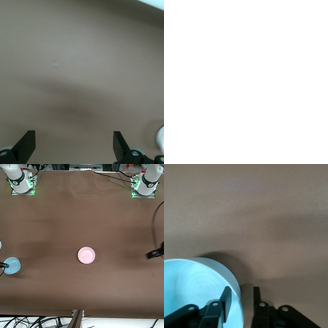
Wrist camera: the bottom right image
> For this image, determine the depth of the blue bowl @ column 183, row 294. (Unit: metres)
around 0.180 metres
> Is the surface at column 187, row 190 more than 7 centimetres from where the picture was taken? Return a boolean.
true
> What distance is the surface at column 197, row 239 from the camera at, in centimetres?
around 16.5 centimetres
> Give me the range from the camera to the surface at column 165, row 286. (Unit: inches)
around 6.5 inches
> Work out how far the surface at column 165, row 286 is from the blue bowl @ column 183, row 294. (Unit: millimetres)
around 25 millimetres
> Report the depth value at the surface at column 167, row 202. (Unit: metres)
around 0.162 metres
